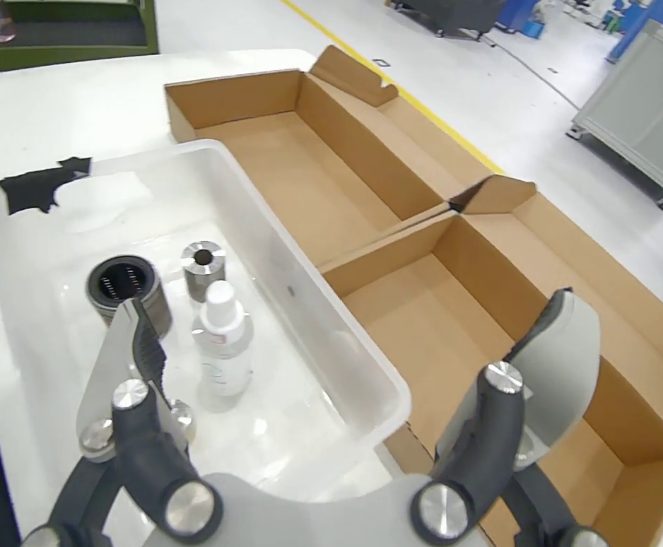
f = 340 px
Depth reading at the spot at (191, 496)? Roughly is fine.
6 cm.
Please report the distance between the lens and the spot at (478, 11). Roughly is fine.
294 cm.
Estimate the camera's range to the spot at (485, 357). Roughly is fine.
36 cm.
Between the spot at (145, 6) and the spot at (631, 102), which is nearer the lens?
The spot at (145, 6).
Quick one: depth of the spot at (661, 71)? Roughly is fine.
178 cm.
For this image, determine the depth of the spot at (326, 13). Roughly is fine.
263 cm.
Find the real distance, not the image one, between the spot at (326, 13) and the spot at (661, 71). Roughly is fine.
231 cm.
